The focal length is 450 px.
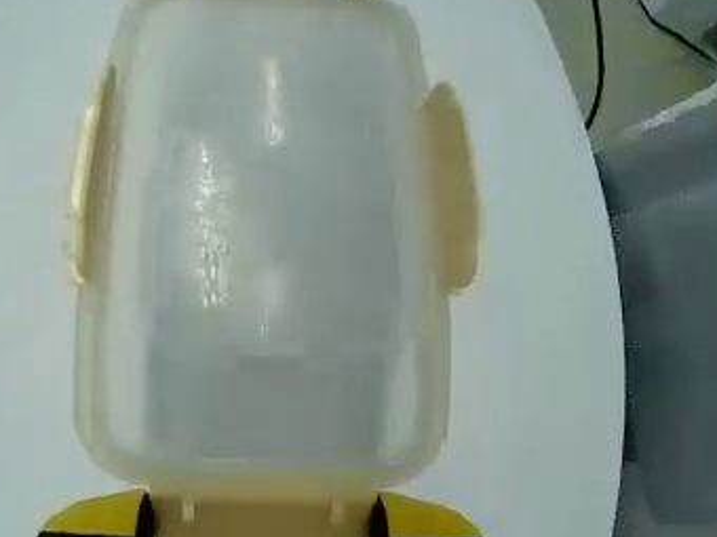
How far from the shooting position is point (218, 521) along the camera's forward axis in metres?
0.10

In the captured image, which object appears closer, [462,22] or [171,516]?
[171,516]

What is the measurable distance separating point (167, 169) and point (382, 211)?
68 millimetres

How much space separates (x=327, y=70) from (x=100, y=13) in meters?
0.21

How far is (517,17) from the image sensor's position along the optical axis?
29.0 centimetres

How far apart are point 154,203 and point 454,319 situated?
15.4 centimetres

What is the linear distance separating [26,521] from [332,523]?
0.18 m

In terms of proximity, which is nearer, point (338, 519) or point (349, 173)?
point (338, 519)

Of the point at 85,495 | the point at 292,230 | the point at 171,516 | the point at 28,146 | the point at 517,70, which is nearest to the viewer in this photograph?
the point at 171,516

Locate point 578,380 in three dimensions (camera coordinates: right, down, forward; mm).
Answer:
(129, 60, 228)

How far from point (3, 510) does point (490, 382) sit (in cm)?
26.8

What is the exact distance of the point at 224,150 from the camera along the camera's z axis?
13.1cm

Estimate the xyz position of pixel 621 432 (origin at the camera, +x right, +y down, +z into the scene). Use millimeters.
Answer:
(168, 95, 227)

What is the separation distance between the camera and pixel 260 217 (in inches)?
5.01

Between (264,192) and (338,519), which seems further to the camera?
(264,192)

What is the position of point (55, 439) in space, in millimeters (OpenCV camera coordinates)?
(-145, 85, 169)

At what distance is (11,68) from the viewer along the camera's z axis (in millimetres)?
210

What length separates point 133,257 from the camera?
0.387 feet

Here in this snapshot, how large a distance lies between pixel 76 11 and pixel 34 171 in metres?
0.13

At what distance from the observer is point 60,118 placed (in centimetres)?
20.8

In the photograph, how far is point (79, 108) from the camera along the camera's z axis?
8.34 inches

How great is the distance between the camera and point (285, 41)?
0.479 ft

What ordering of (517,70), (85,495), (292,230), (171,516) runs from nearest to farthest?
(171,516), (292,230), (85,495), (517,70)
